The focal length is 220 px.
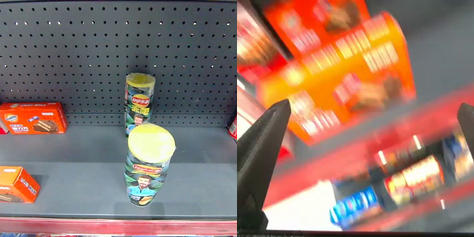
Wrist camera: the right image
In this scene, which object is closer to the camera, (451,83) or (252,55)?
(451,83)

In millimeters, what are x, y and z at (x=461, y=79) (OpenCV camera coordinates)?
(144, -53, 290)

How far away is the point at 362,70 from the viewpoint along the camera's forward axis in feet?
0.841

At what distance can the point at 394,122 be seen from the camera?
0.957 feet

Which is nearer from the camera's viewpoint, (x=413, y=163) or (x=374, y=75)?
(x=374, y=75)

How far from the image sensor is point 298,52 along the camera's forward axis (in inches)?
17.15

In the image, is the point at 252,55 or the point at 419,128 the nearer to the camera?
the point at 419,128

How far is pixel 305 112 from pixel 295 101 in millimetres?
24

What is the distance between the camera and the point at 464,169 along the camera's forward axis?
56.9cm

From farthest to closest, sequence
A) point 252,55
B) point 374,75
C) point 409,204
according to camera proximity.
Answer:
point 409,204, point 252,55, point 374,75

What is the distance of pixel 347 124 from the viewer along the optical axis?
1.039 ft

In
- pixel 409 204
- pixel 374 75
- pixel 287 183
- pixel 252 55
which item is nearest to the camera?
pixel 374 75

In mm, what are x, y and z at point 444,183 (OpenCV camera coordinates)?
(248, 181, 594)

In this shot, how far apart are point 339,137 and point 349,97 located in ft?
0.208

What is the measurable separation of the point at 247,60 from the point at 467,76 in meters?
0.382

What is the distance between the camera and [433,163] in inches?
22.74

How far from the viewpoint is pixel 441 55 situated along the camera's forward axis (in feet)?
1.068

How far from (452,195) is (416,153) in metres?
0.149

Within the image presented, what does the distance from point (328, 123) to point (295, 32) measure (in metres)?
0.216

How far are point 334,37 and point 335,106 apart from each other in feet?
0.683

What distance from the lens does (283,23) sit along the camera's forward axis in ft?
1.323

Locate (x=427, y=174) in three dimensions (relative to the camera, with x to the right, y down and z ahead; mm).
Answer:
(189, 148, 565)

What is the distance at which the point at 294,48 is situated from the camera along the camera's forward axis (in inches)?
16.95
